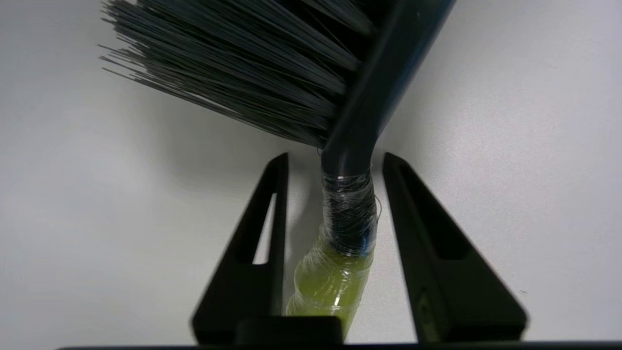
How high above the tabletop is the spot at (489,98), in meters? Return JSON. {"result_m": 0.000}
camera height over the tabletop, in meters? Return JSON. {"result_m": 0.120}
